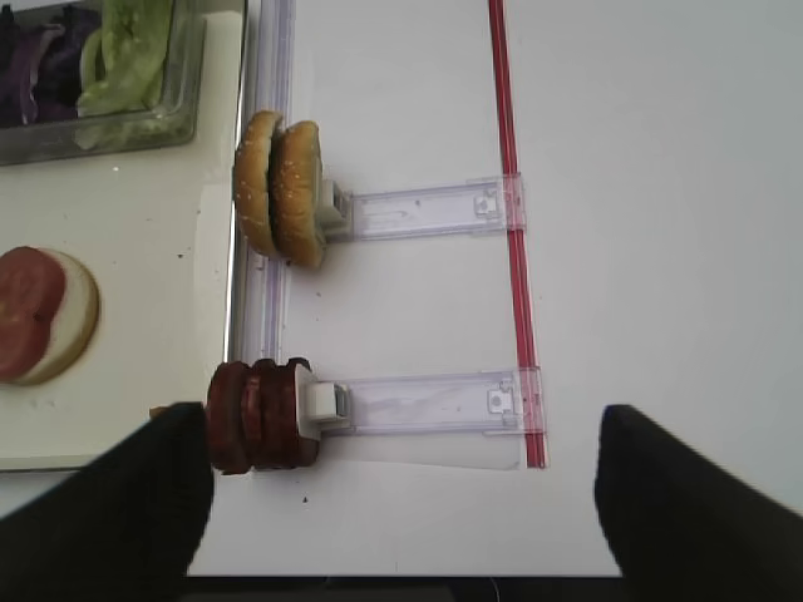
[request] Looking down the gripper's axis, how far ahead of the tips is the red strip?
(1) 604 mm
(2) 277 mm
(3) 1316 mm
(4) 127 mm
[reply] (2) 277 mm
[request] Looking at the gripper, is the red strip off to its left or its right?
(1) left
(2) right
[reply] (2) right
